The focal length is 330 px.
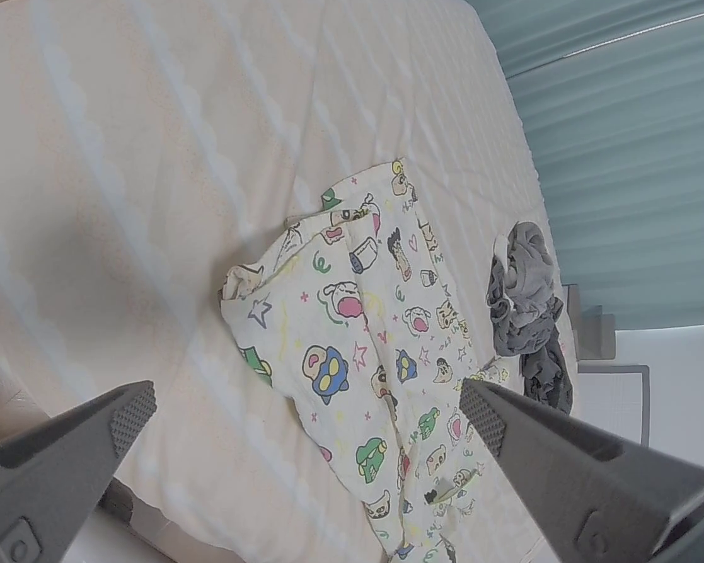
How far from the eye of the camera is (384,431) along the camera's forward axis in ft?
1.084

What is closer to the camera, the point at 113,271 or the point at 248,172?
the point at 113,271

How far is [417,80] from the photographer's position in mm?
476

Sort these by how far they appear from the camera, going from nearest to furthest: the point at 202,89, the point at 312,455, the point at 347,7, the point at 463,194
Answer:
the point at 202,89
the point at 312,455
the point at 347,7
the point at 463,194

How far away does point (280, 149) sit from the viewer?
0.255 m

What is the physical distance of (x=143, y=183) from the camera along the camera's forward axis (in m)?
0.171

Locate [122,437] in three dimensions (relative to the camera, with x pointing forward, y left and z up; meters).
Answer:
(0.075, 0.062, -0.047)

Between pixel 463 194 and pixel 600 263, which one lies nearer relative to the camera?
pixel 463 194

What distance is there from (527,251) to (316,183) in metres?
0.572

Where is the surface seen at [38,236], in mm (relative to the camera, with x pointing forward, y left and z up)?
(127, 168, 17)

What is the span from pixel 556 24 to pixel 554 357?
1296 millimetres

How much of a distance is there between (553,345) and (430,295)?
60.8 cm

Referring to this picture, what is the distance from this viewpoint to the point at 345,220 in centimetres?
28.6

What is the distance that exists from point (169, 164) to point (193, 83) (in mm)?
71

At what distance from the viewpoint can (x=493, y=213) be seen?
0.683 metres

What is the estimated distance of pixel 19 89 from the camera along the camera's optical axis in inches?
4.21

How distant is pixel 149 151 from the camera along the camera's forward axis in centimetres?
17.3

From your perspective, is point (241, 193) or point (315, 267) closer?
point (241, 193)

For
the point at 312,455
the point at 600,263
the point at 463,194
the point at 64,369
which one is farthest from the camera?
the point at 600,263

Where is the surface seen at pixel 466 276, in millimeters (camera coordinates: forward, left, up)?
(551, -195, 6)

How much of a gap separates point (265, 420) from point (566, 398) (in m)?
0.886

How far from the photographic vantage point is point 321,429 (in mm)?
262

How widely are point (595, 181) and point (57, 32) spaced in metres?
1.892
